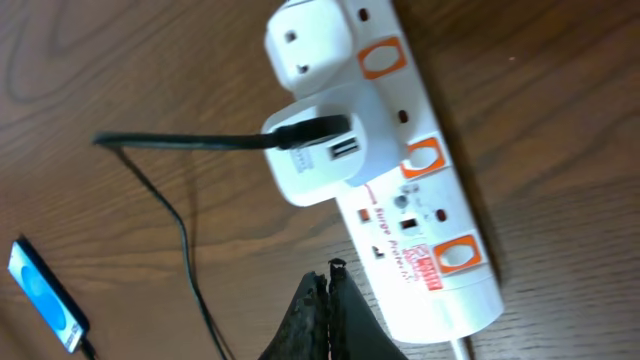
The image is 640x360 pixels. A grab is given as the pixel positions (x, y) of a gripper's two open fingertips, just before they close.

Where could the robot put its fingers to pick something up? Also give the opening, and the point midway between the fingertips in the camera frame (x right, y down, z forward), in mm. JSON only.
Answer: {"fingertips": [[217, 110], [228, 162]], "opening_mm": 31, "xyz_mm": [-54, -24, 188]}

